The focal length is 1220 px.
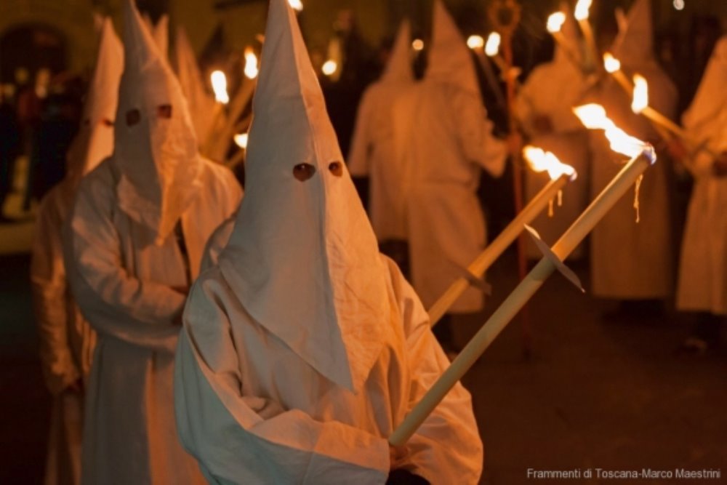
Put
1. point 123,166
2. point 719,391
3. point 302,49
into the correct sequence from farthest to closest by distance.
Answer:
point 719,391 → point 123,166 → point 302,49

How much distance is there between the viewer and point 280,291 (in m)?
3.07

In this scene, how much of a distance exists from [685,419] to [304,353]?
4.74 meters

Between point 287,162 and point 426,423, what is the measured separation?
78 centimetres

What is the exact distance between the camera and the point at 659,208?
1023 centimetres

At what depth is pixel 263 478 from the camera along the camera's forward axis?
2.95m

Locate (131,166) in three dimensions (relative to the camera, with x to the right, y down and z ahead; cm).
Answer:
(-94, -31, 498)

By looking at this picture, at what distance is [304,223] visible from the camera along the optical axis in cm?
308

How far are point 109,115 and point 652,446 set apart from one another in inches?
137

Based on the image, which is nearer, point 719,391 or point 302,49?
point 302,49

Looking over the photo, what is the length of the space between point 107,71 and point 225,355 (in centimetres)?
417

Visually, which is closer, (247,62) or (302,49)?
(302,49)

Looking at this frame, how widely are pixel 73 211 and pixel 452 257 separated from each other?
16.5ft

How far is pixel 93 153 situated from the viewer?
6.27 metres

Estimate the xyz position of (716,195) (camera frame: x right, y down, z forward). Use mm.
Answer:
(2533, -334, 8766)

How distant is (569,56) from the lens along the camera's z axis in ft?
33.3

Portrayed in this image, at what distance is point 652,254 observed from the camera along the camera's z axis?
10.4 m

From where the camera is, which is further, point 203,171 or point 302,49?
point 203,171

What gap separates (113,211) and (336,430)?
217 centimetres

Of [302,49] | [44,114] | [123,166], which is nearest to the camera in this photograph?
[302,49]

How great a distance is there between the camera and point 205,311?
10.2 feet

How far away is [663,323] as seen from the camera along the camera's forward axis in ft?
33.5

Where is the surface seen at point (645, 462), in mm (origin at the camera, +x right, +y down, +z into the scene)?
(1492, 1163, 6469)
